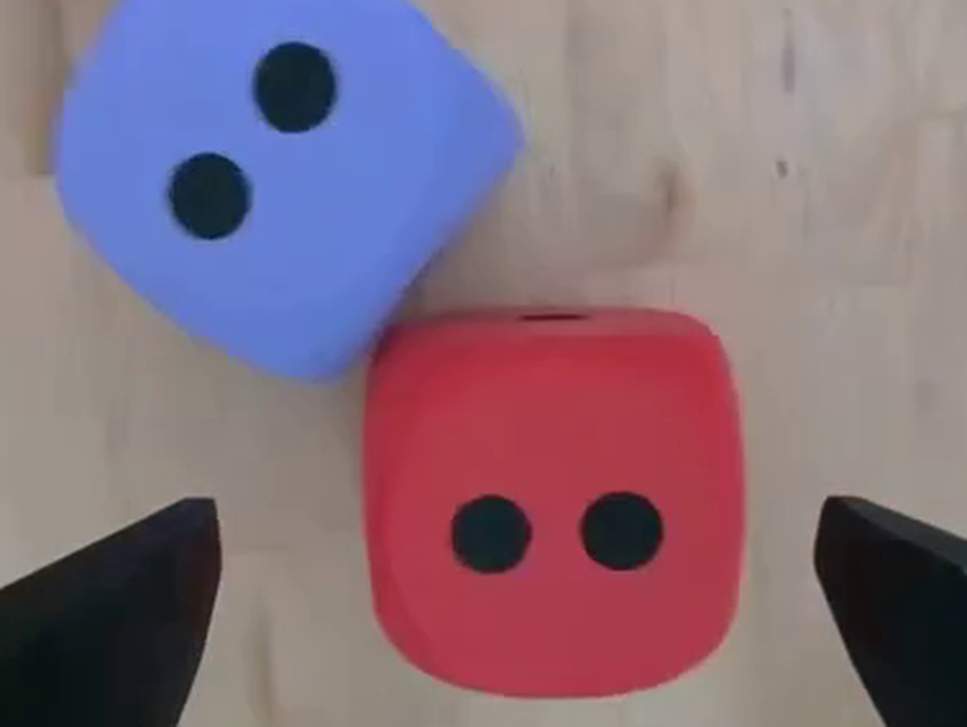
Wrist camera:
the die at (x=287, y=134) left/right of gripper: Left.
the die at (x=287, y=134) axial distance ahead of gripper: 0.071 m.
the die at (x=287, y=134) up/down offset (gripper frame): 0.046 m up.
